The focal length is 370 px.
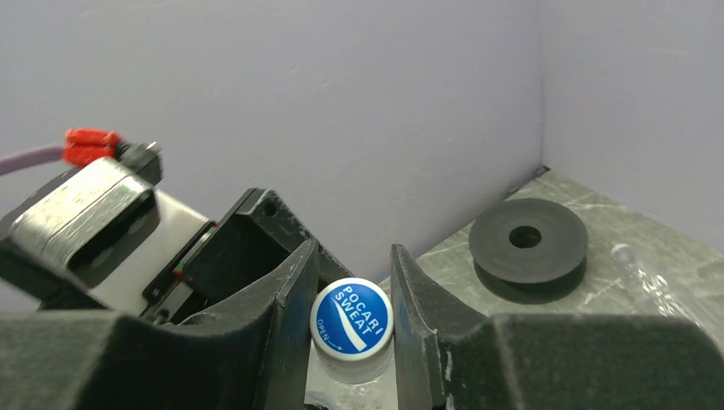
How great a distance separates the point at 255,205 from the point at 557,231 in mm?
603

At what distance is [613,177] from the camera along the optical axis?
0.719 m

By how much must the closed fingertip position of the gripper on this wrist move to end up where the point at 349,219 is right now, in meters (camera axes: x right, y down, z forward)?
(-0.030, 0.011, 0.553)

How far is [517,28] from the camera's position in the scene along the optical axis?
0.675 metres

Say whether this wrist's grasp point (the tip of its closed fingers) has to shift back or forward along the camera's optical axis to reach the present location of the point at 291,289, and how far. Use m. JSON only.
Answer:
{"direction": "back", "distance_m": 0.052}

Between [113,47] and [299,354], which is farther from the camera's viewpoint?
[113,47]

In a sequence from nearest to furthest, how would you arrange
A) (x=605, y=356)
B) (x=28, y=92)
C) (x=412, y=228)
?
(x=605, y=356), (x=28, y=92), (x=412, y=228)

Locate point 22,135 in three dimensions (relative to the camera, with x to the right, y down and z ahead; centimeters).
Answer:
(-41.7, -8.2, 44.2)

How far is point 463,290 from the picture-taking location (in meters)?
0.703

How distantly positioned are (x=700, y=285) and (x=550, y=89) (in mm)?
428

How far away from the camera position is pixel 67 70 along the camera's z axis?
43.3 cm

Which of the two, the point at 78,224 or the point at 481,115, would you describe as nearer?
the point at 78,224

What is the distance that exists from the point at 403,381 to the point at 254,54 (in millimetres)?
514

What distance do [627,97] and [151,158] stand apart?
0.710 m

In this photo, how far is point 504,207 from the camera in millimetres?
731

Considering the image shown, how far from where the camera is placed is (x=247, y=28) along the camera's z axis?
49.3cm

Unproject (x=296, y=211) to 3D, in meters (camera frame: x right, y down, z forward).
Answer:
(-0.125, 0.014, 0.646)

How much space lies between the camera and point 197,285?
0.175 metres

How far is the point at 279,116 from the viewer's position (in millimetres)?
561

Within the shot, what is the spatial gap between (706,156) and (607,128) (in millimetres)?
159

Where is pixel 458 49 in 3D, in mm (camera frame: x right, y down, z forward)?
(157, -268, 642)

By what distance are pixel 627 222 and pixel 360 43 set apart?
58.6 cm

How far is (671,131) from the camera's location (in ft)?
1.887

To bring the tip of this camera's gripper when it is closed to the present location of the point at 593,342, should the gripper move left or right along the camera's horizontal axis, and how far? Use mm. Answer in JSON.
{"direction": "right", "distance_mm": 25}

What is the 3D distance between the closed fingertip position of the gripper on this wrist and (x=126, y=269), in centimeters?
10.3

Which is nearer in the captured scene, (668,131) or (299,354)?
(299,354)

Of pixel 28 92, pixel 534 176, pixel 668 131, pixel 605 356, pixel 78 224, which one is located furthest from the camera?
pixel 534 176
